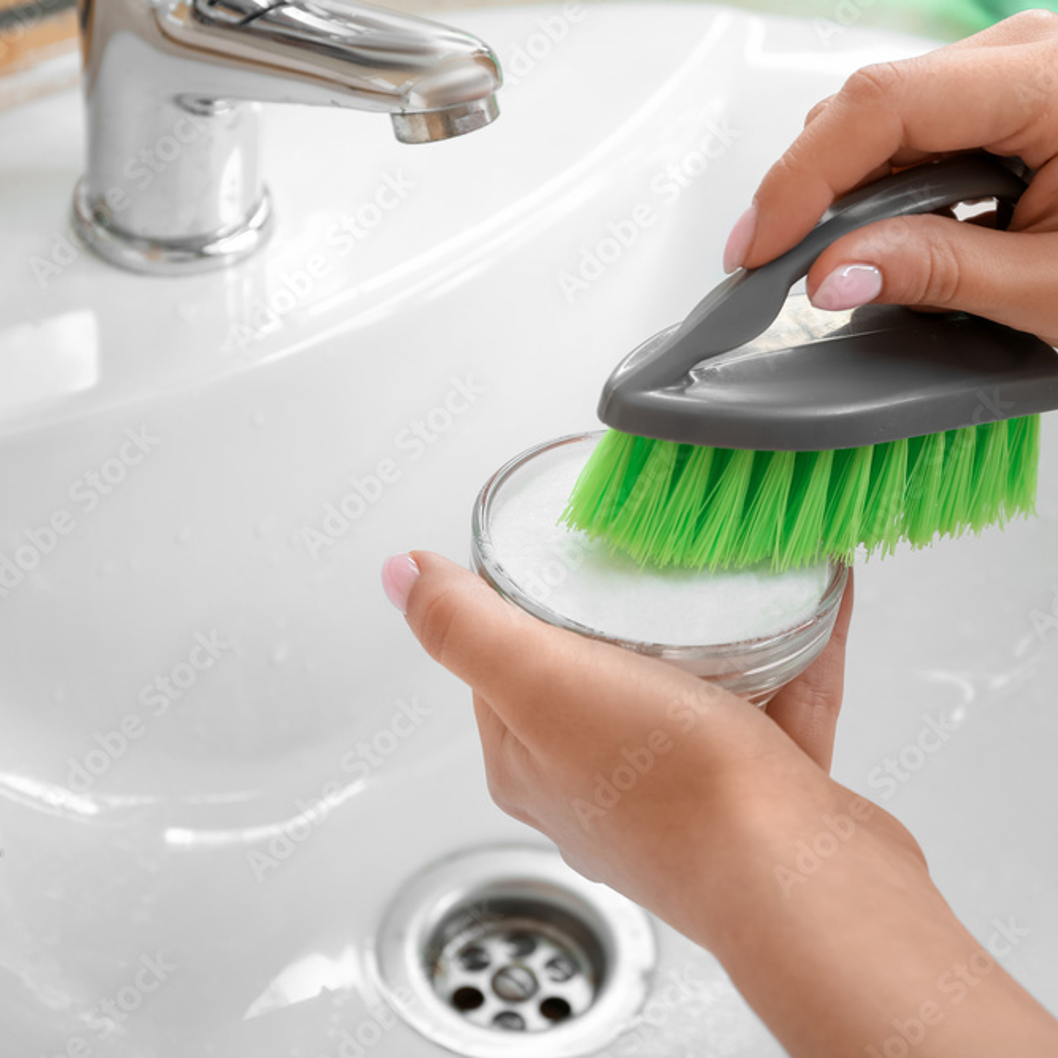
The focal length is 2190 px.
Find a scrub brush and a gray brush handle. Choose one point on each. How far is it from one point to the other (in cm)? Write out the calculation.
Scrub brush: at (824, 411), depth ≈ 58.4 cm
Gray brush handle: at (841, 218), depth ≈ 60.4 cm
Difference in the image plane ≈ 5.5 cm
Depth difference = 60.4 - 58.4 = 2.0 cm
Total distance = sqrt(difference in the image plane^2 + depth difference^2) = sqrt(5.5^2 + 2.0^2) = 5.9 cm
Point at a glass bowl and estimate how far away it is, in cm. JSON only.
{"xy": [646, 600], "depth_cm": 61.7}
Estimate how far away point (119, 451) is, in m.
0.700
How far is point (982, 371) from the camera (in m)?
0.614
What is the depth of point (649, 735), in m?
0.581
